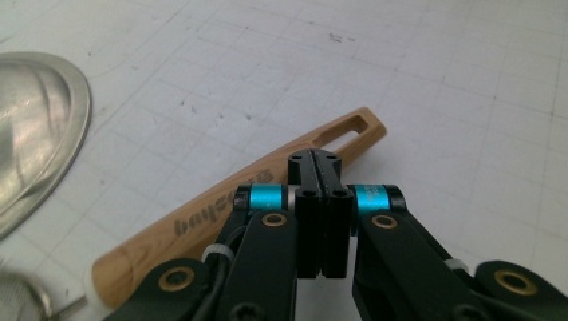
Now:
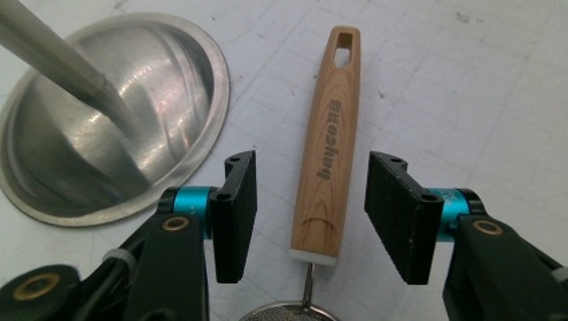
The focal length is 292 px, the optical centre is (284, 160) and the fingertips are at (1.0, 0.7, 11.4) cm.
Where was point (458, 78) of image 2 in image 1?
[328, 93]
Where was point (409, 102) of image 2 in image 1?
[275, 121]
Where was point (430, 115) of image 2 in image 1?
[297, 133]
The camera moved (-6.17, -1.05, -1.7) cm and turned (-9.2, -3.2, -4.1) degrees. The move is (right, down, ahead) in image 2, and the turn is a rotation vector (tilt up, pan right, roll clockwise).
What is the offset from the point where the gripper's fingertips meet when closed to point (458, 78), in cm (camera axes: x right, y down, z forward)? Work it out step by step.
Match in image 1: (328, 93)
Lens distortion: small
With the camera's turn undone = (328, 93) rotated by (9.2, 3.2, 4.1) degrees = (354, 45)
Shift in x = 354 - 458 = -104 px
Pixels from centre = 354 - 284 = 70 px
Depth = (focal length × move right - pixels from centre × move ahead) / shift = (292 × (-6.17) - 70 × (-1.7)) / (-104) = (-1801.64 - (-119)) / (-104) = -1682.64 / (-104) = 16.2 cm
Right of the camera ≈ 9.8 cm
Down from the camera ≈ -4.6 cm
Offset = (right, down, depth) - fingertips = (9.8, -4.6, 16.2) - (1.0, 0.7, 11.4) = (8.8, -5.3, 4.8) cm
Between the fingers? no
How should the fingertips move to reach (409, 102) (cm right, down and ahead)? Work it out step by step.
Match in image 1: (275, 121)
Lens distortion: small
With the camera's turn undone = (275, 121) rotated by (9.2, 3.2, 4.1) degrees = (296, 72)
Shift in x = 296 - 409 = -113 px
Pixels from centre = 296 - 284 = 12 px
Depth = (focal length × move right - pixels from centre × move ahead) / shift = (292 × (-6.17) - 12 × (-1.7)) / (-113) = (-1801.64 - (-20.4)) / (-113) = -1781.24 / (-113) = 15.8 cm
Right of the camera = (x - centre x) × depth / focal length = (409 - 284) × 15.8 / 292 = 6.8 cm
Down from the camera = (y - centre y) × depth / focal length = (102 - 160) × 15.8 / 292 = -3.1 cm
Offset = (right, down, depth) - fingertips = (6.8, -3.1, 15.8) - (1.0, 0.7, 11.4) = (5.8, -3.8, 4.4) cm
Between the fingers? no
